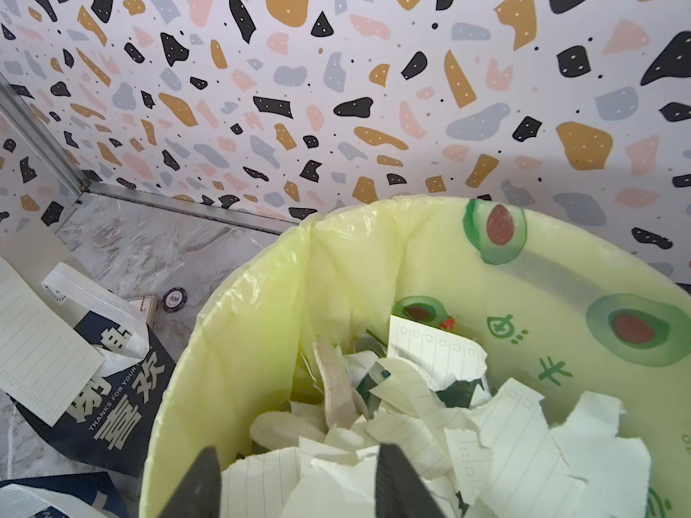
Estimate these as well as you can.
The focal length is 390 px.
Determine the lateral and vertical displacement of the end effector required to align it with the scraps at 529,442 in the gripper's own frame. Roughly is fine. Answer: right by 13 cm, down by 11 cm
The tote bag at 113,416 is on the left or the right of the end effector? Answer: left
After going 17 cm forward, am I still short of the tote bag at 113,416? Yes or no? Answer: yes
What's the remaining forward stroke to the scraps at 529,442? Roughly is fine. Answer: approx. 9 cm
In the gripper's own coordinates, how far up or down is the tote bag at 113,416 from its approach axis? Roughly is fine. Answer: down by 25 cm
